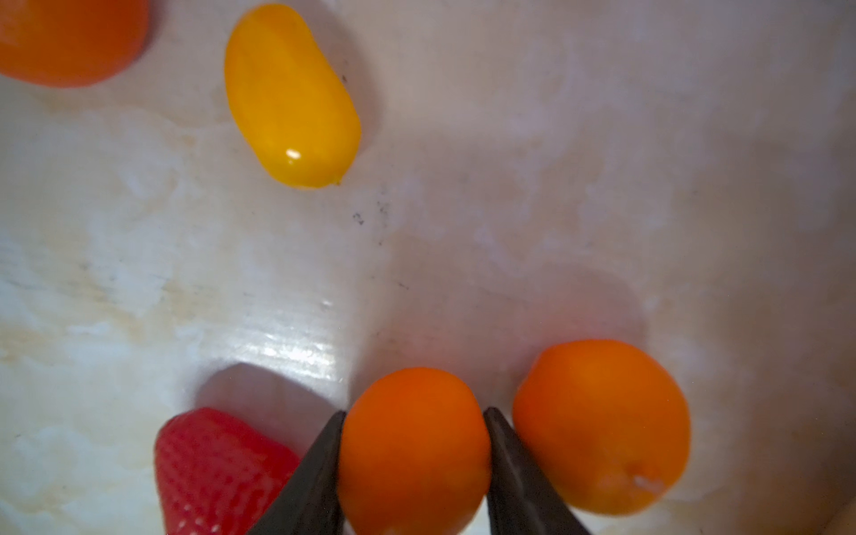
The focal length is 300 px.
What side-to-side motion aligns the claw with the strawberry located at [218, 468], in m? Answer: Left 0.053 metres.
